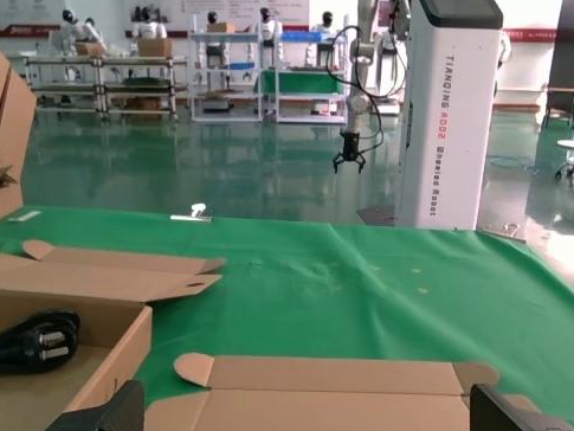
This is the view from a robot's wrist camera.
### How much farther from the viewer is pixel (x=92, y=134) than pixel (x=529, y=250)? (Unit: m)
Roughly 4.26 m.

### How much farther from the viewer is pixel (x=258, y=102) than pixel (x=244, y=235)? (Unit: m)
Roughly 4.48 m.

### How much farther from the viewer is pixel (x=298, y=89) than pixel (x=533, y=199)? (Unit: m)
Roughly 1.96 m.

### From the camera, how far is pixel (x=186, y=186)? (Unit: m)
Roughly 3.41 m.

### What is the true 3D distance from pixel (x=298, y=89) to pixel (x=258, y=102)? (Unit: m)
Roughly 0.48 m.

